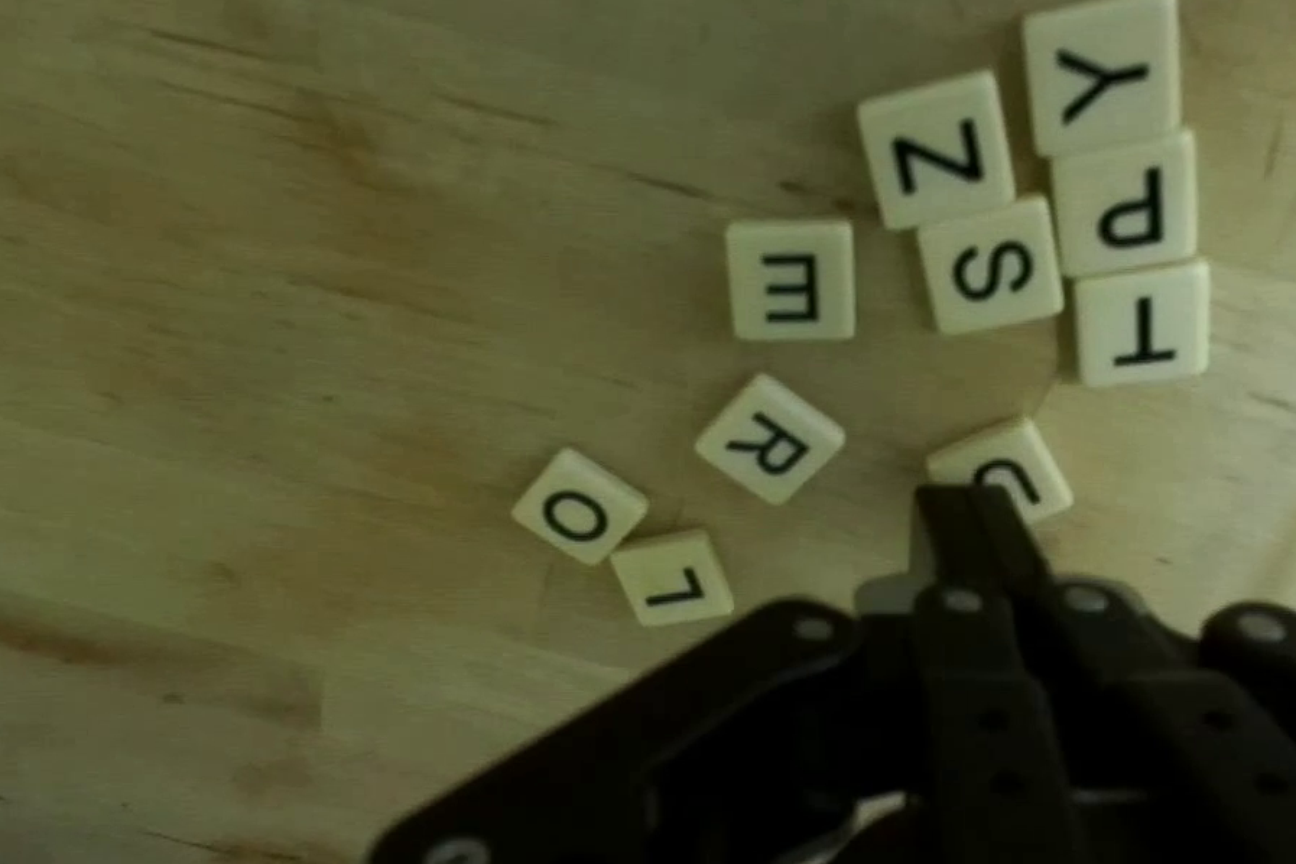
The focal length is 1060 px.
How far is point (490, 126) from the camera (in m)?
0.155
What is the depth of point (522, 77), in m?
0.150
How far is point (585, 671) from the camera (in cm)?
21.8
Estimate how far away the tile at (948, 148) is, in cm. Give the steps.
Real span ≈ 1.9 cm
Edge pixels: (870, 168), (1006, 134)
Span in pixels = √((1006 − 870)² + (168 − 134)²) = 140 px
Distance = focal length × real span ÷ span in pixels = 1060 × 1.9 ÷ 140 = 14.4 cm
